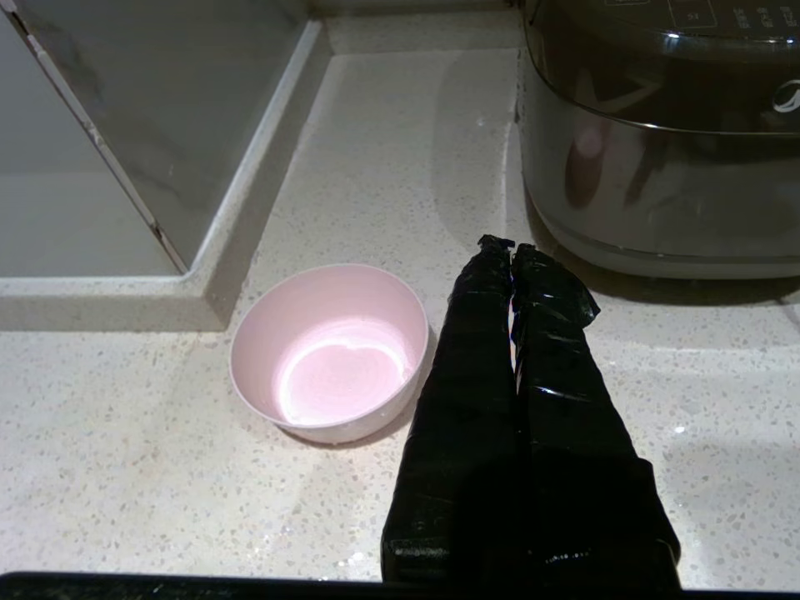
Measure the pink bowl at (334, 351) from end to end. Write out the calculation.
Real size ≈ 11.4 cm
Endpoints: (241, 324), (416, 375)
Size in the image = √((416 - 241)² + (375 - 324)²) = 182 px
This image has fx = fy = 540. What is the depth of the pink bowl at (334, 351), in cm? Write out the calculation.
Depth = focal length × real size / size in the image = 540 × 11.4 / 182 = 33.8 cm
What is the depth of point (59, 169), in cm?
29.8
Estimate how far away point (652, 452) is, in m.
0.317
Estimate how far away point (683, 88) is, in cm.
25.2
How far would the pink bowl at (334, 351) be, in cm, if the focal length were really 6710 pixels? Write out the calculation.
Depth = focal length × real size / size in the image = 6710 × 11.4 / 182 = 420.3 cm
